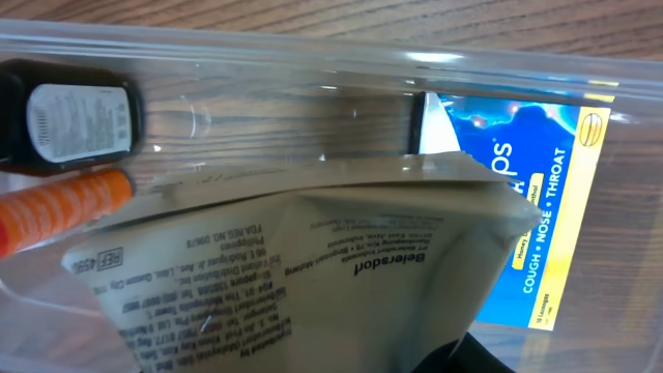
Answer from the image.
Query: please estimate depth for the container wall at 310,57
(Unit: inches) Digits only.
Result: 7.3
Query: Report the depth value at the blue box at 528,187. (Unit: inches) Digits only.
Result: 6.1
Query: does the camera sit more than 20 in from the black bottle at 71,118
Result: No.
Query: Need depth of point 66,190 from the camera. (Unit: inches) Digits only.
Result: 6.9
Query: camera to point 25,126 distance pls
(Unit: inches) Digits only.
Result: 5.5
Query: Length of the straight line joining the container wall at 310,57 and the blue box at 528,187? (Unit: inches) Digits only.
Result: 5.1
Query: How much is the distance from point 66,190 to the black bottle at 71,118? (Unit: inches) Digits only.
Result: 1.7
